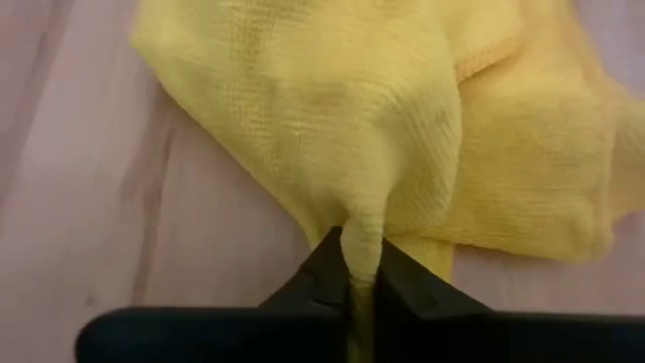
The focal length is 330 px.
Depth-wise, of the point at (601, 80) and the point at (305, 123), the nearer is the point at (305, 123).
Going straight from the point at (71, 147) to the point at (305, 123) covers 8.3 cm.
The distance from the camera to the point at (314, 128) is 9.3 cm.
The point at (471, 289) appears at a camera distance of 11.2 cm.
The estimated depth of the point at (71, 147) from the camera is 11.0 cm.
